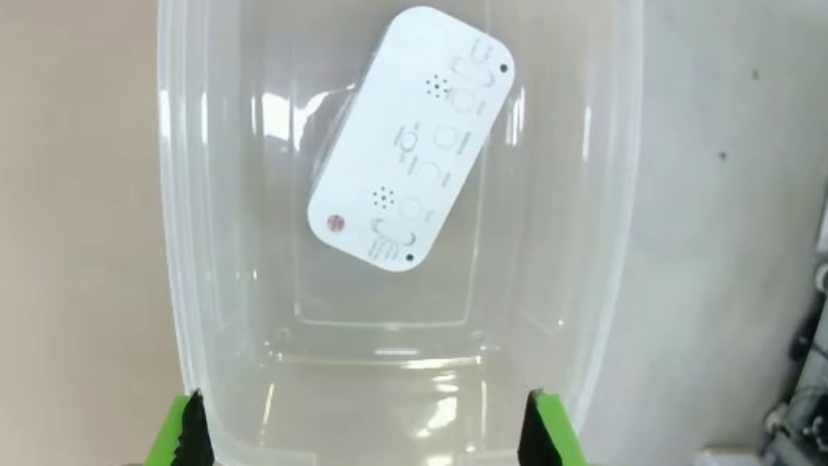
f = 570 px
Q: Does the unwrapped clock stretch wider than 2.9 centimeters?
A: Yes
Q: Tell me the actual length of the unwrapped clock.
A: 13.5 centimeters
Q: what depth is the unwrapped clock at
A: 28.7 centimeters
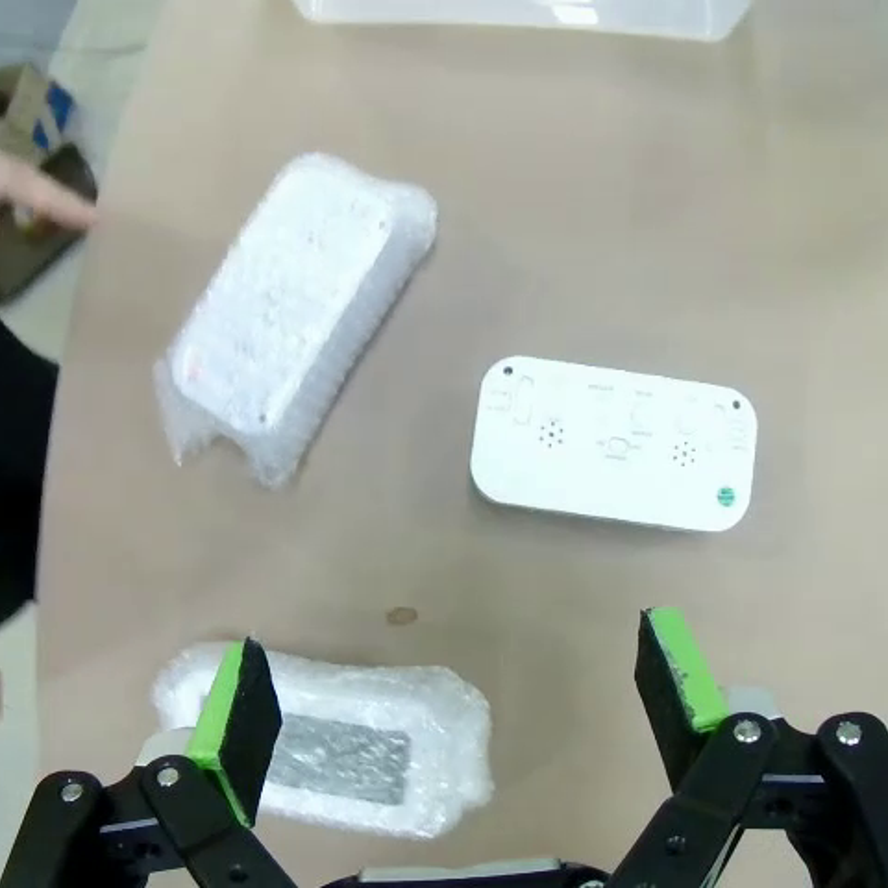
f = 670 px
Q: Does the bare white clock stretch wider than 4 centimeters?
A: Yes
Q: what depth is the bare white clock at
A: 30.2 centimeters
